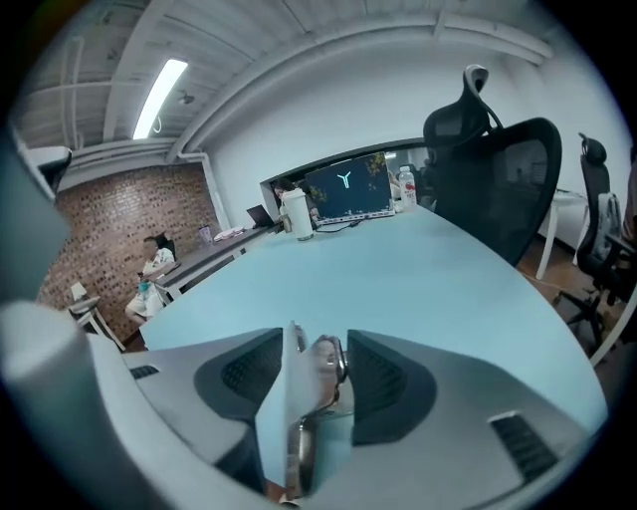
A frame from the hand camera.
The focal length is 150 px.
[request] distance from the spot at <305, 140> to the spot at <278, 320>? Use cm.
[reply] 206.4
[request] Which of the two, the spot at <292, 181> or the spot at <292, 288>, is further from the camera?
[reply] spot at <292, 181>
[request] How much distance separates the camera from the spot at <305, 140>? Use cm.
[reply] 162.0
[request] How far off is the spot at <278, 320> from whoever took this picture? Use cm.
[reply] 21.5
